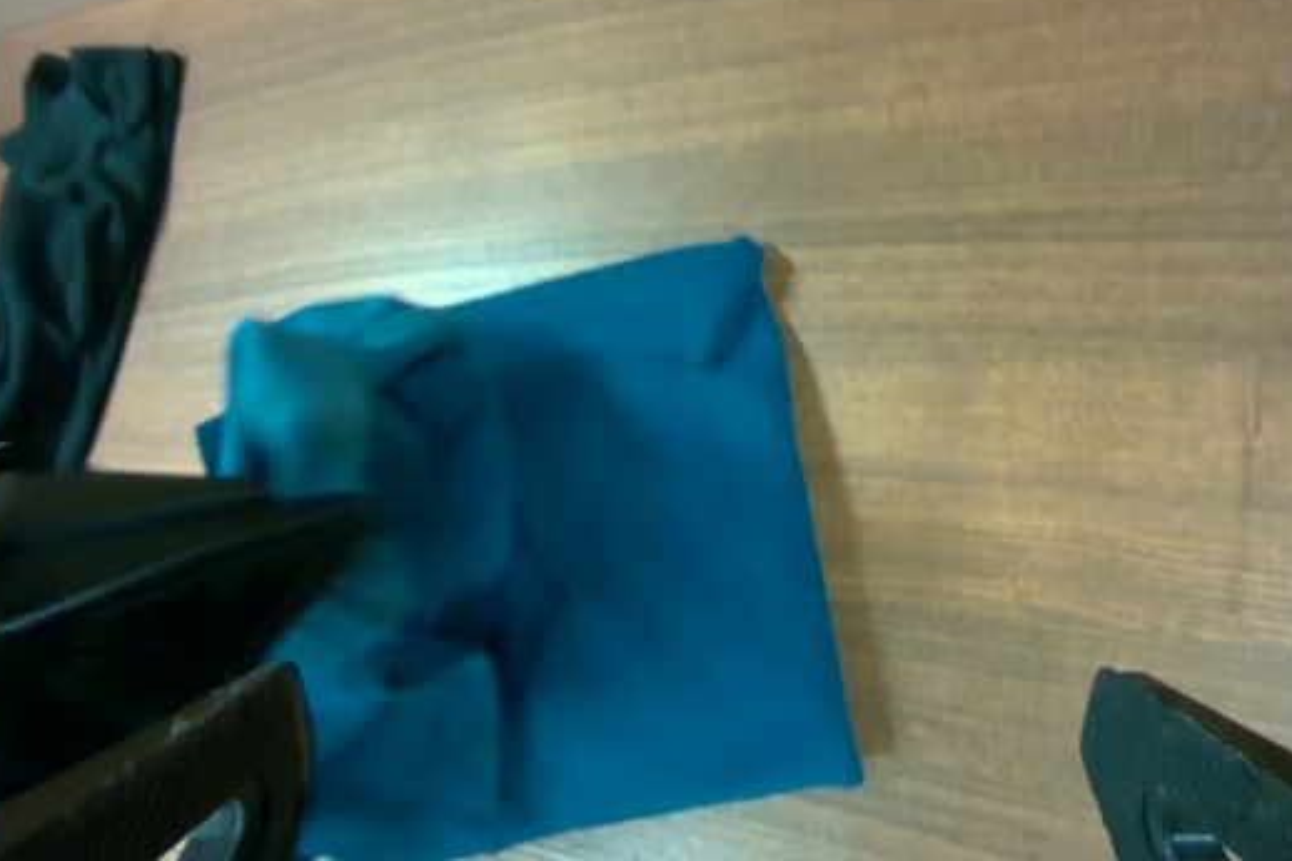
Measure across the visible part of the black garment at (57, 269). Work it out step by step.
Actual span ≈ 27.9 cm
Edges: (17, 458), (105, 51)
Span in the image = √((105 - 17)² + (458 - 51)²) = 416 px
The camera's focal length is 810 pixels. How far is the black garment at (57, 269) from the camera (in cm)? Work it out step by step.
Depth = focal length · actual span / span in the image = 810 · 27.9 / 416 = 54.3 cm
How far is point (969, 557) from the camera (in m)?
0.318
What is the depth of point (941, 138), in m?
0.347
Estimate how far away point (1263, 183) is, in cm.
29.9
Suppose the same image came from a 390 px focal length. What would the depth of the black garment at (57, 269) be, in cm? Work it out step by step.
Depth = focal length · actual span / span in the image = 390 · 27.9 / 416 = 26.2 cm
